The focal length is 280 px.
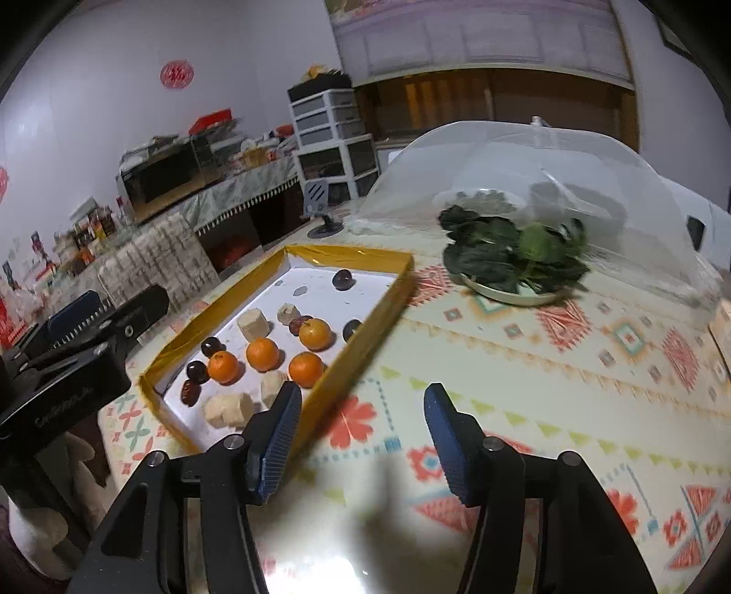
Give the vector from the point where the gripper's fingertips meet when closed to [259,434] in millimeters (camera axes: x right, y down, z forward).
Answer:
(-34, 2, -48)

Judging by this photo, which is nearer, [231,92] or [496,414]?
[496,414]

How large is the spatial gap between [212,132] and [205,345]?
1639 mm

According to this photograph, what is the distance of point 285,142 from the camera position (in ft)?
4.774

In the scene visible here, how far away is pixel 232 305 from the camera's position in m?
0.380

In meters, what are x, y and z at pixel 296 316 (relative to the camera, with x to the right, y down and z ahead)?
(-0.078, 0.001, 0.333)

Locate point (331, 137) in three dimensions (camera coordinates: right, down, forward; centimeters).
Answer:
(-16.0, -95.3, 127.9)

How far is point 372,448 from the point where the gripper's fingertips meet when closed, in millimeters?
101

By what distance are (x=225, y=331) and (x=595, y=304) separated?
0.492 meters

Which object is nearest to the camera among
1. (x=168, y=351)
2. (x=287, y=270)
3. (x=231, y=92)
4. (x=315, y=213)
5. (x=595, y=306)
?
(x=595, y=306)

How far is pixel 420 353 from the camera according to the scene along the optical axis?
270 mm

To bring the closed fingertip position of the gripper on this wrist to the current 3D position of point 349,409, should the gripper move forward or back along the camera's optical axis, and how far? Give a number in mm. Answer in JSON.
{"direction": "forward", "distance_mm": 107}

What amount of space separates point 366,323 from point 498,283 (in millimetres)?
161

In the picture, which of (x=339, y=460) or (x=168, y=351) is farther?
(x=168, y=351)

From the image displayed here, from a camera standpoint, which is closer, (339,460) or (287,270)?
(339,460)

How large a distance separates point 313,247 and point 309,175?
4.347ft

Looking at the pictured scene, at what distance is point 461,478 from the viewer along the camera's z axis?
2.42 inches

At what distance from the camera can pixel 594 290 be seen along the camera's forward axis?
278mm

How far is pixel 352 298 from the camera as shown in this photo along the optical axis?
0.360 meters

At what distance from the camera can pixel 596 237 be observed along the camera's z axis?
291 mm

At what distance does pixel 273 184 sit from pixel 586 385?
1636 mm

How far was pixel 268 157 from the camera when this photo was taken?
138.7cm

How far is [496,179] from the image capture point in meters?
0.467

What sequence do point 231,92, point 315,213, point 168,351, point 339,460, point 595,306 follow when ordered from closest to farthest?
1. point 339,460
2. point 595,306
3. point 168,351
4. point 315,213
5. point 231,92

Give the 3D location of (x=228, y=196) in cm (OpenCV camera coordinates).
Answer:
(-67.4, -60.3, 121.5)

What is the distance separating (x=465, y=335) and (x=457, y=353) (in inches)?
1.10

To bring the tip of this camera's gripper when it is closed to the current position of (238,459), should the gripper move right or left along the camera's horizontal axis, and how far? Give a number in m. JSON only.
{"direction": "left", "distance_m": 0.038}
